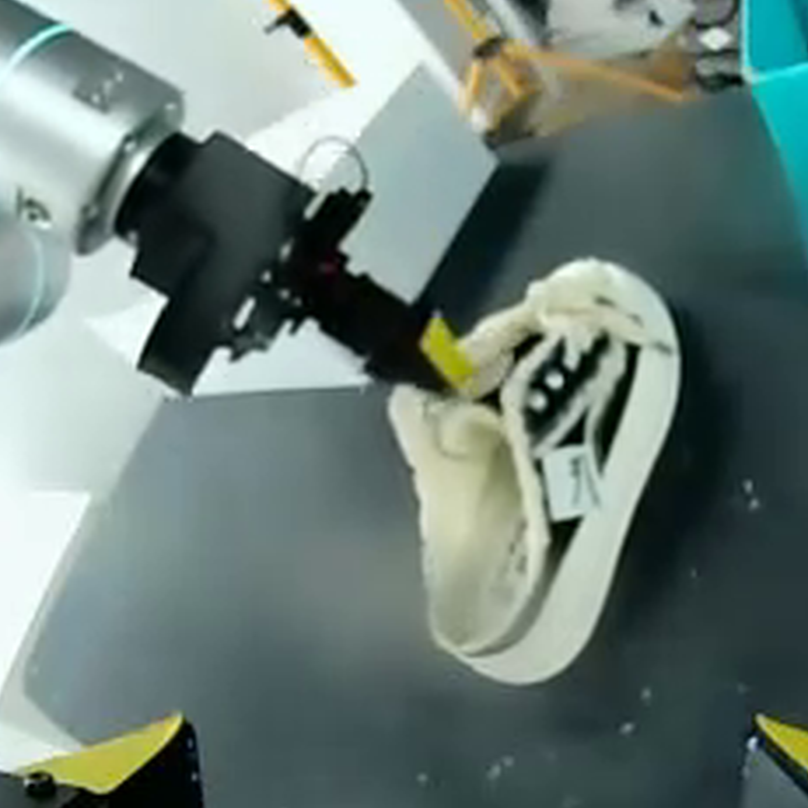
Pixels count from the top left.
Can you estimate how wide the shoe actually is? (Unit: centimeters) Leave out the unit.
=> 13.7
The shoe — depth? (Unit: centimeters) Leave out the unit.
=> 34.3
